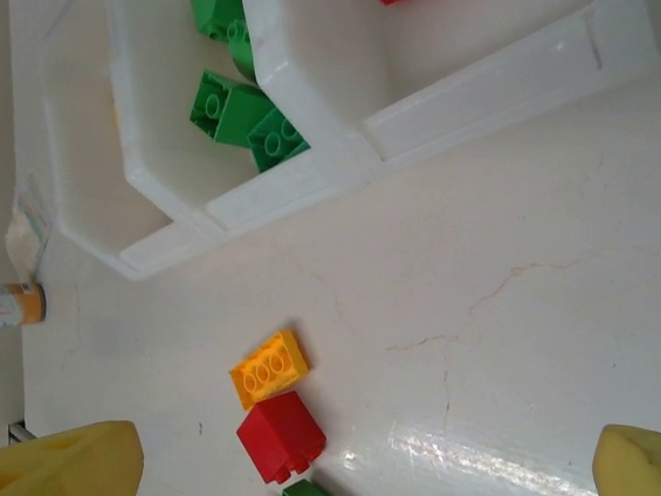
> Would a small move of the gripper to the camera's left take it farther from the orange lego at (276, 365)?
A. yes
B. no
B. no
> The green brick at (229, 108) would linger in the frame longest under a pan in which direction, left or right?
A. right
B. left
B. left
